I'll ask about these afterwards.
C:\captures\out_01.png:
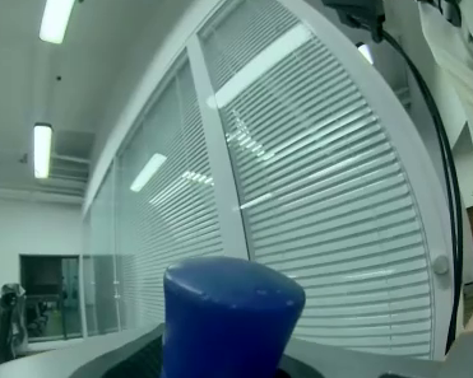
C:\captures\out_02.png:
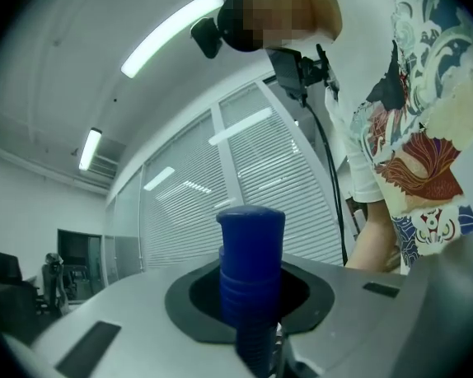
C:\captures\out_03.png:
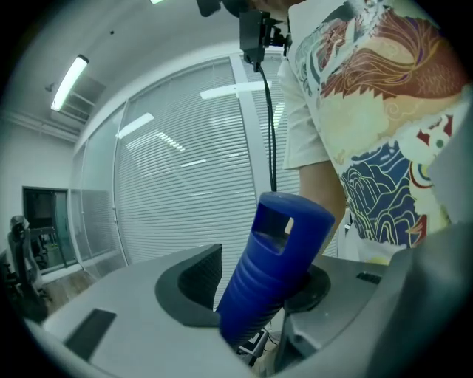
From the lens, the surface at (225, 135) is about 65 cm away.
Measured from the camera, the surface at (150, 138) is 70 cm away.
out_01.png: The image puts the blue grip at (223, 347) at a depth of 5 cm.
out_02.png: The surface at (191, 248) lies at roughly 82 cm from the camera.
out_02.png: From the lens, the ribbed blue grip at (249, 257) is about 6 cm away.
